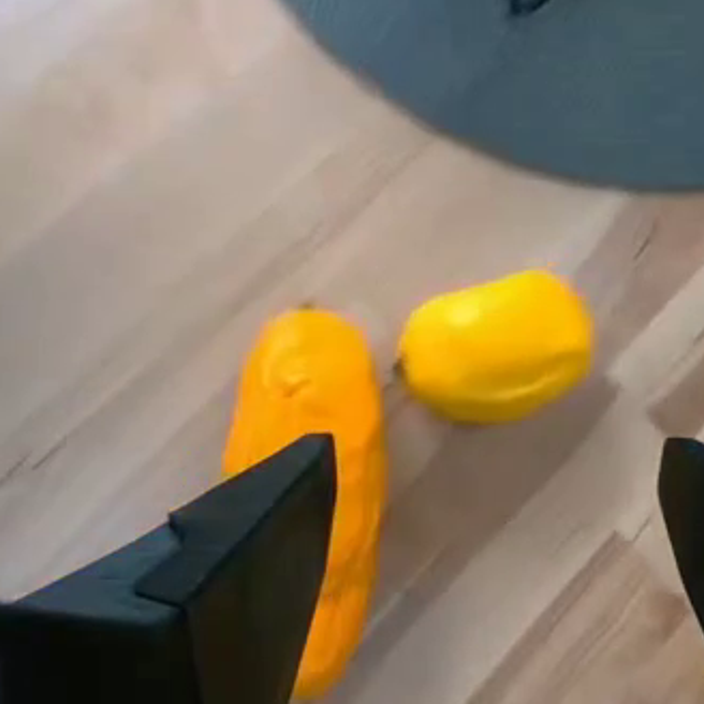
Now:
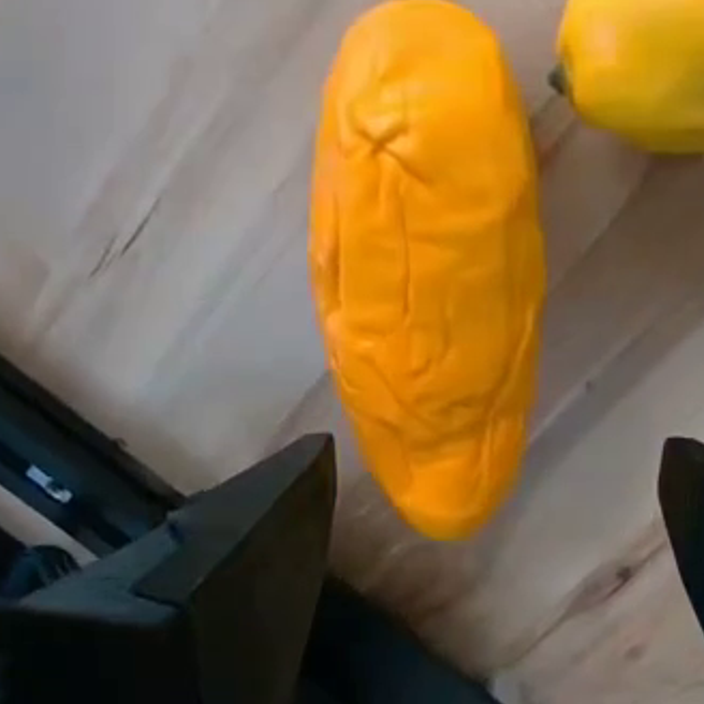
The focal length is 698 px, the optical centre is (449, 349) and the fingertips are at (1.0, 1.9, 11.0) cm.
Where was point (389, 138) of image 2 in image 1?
[296, 389]
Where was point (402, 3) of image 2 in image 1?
[307, 312]
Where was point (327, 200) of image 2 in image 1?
[248, 425]
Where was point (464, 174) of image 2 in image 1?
[344, 415]
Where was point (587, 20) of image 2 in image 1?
[418, 333]
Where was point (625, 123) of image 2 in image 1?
[437, 395]
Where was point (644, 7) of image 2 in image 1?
[450, 330]
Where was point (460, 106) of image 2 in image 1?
[344, 373]
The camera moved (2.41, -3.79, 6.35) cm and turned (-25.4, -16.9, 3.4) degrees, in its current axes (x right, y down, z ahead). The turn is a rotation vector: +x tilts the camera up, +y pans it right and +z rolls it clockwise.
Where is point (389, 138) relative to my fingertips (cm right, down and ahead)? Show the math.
Match in image 1: (296, 389)
Lens distortion: small
Without the rotation = (296, 389) rotated by (25.4, 16.9, -3.4) degrees = (497, 69)
Parallax in x = 497 - 389 = 108 px
Pixels from centre = 497 - 449 = 48 px
Depth = (focal length · move right - pixels from centre · move ahead) / parallax = (698 · 2.41 - 48 · 6.35) / 108 = (1682.18 - 304.8) / 108 = 1377.38 / 108 = 12.8 cm
Right of the camera = (x - centre x) · depth / focal length = (389 - 449) · 12.8 / 698 = -1.1 cm
Down from the camera = (y - centre y) · depth / focal length = (138 - 349) · 12.8 / 698 = -3.9 cm
Offset = (right, down, depth) - fingertips = (-1.1, -3.9, 12.8) - (1.0, 1.9, 11.0) = (-2.1, -5.8, 1.8) cm
Would the fingertips close on that exact spot? no
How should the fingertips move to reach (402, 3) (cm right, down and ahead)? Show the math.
Match in image 1: (307, 312)
Lens distortion: small
Without the rotation = (307, 312) rotated by (25.4, 16.9, -3.4) degrees = (501, -24)
Parallax in x = 501 - 402 = 99 px
Pixels from centre = 501 - 449 = 52 px
Depth = (focal length · move right - pixels from centre · move ahead) / parallax = (698 · 2.41 - 52 · 6.35) / 99 = (1682.18 - 330.2) / 99 = 1351.98 / 99 = 13.7 cm
Right of the camera = (x - centre x) · depth / focal length = (402 - 449) · 13.7 / 698 = -0.9 cm
Down from the camera = (y - centre y) · depth / focal length = (3 - 349) · 13.7 / 698 = -6.8 cm
Offset = (right, down, depth) - fingertips = (-0.9, -6.8, 13.7) - (1.0, 1.9, 11.0) = (-1.9, -8.7, 2.7) cm
Would the fingertips close on that exact spot? no
